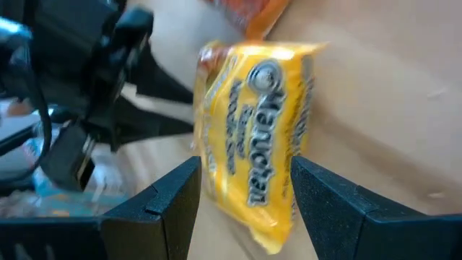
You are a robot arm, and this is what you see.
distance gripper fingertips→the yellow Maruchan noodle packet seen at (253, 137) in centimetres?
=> 3.9
